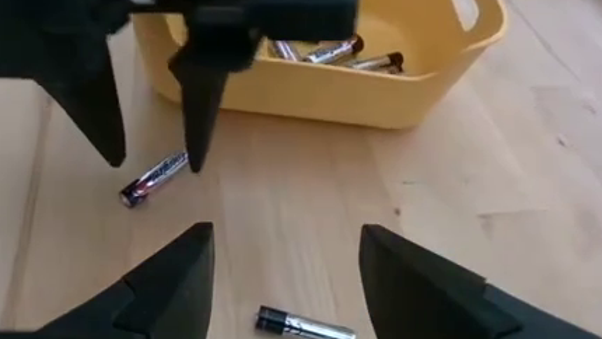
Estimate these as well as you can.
the surface at (x=525, y=167) distance from lens ... 29.1 cm
depth at the surface at (x=412, y=252) ... 9.1 cm
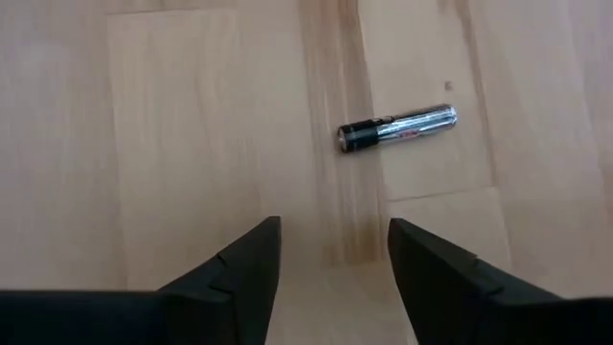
the surface at (x=185, y=223) distance from lens ... 10.5 cm
depth at the surface at (x=215, y=86) ... 11.1 cm
